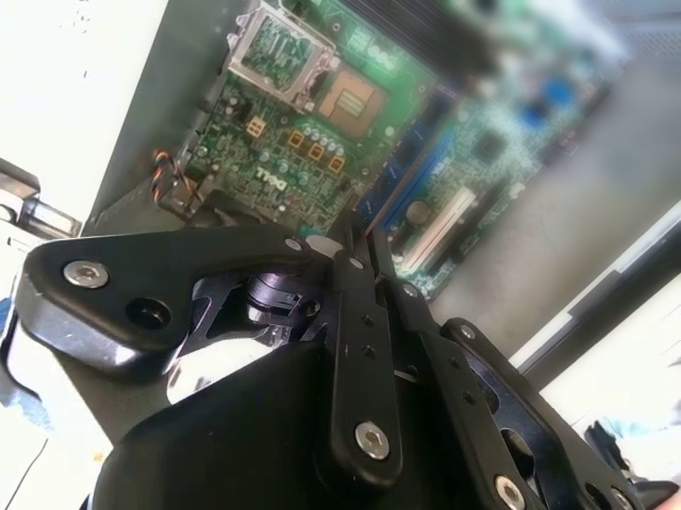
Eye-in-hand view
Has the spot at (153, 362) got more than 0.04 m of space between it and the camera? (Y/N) Y
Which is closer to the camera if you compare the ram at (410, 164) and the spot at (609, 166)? ram at (410, 164)
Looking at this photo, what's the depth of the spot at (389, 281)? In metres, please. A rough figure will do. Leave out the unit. 0.13
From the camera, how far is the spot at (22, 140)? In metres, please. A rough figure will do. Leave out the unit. 0.19
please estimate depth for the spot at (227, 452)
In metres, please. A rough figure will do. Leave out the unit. 0.06
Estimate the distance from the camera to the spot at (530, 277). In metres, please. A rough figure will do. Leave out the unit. 0.30
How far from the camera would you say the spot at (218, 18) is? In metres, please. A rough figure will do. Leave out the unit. 0.24
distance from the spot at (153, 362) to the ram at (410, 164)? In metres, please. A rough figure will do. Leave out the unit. 0.11
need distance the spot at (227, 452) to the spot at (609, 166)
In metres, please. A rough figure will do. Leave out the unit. 0.31
